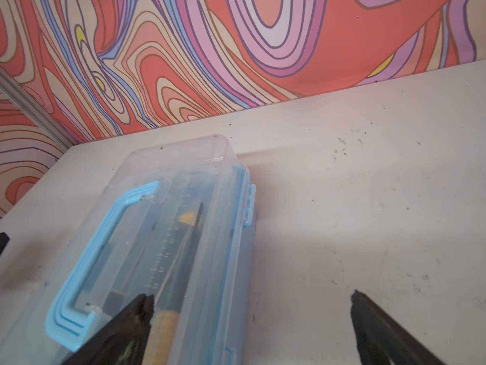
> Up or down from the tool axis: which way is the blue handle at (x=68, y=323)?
down
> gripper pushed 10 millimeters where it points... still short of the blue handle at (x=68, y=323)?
yes
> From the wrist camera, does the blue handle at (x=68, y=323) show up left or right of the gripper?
left
